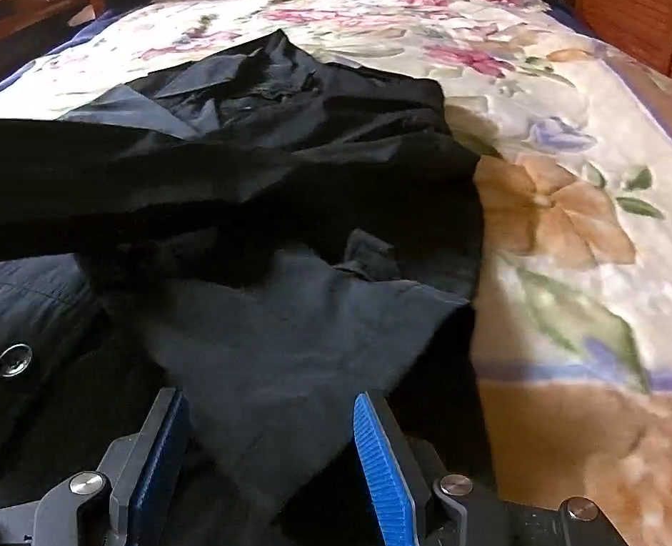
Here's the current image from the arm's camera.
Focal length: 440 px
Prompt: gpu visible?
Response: no

Prompt: From where this photo was taken, how far away is the floral blanket at (x=596, y=203)? Write "skip" for anything that's not in the picture.
Response: 35.8 cm

Prompt: Is the surface at (x=465, y=204) farther from the camera than the surface at (x=90, y=435)?
Response: yes

Prompt: What depth would a depth sensor at the camera report for the surface at (x=78, y=179)?
Response: 19.0 cm

